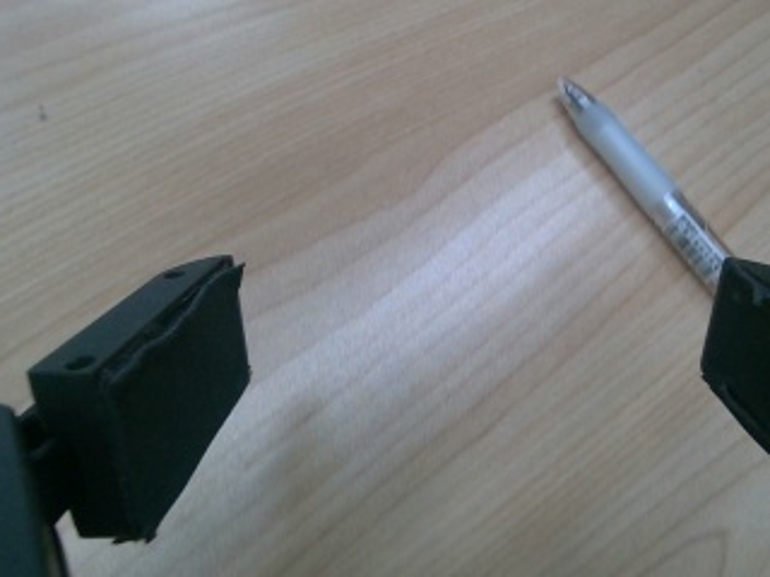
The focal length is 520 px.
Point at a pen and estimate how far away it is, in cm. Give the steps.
Location: (643, 183)
Edge pixels: (629, 192), (660, 166)
Span in pixels = √((660 - 629)² + (192 - 166)²) = 40 px
True span ≈ 1.2 cm
Distance from the camera = focal length · true span / span in pixels = 520 · 1.2 / 40 = 15.6 cm
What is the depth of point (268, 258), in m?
0.15
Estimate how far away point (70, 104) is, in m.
0.16
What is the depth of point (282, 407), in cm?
13.1
